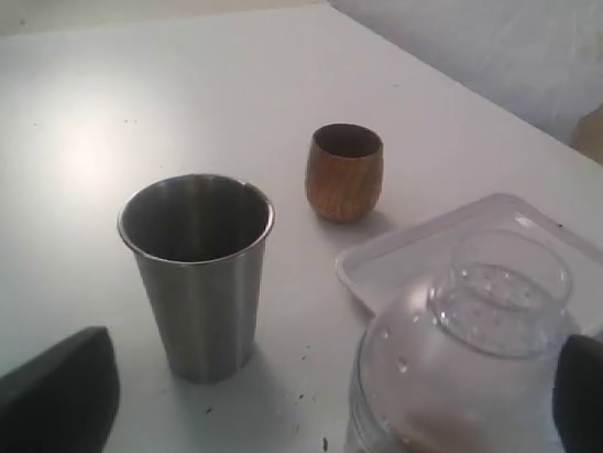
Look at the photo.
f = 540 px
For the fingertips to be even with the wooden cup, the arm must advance 0.381m.
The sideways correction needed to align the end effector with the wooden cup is 0.014m to the right.
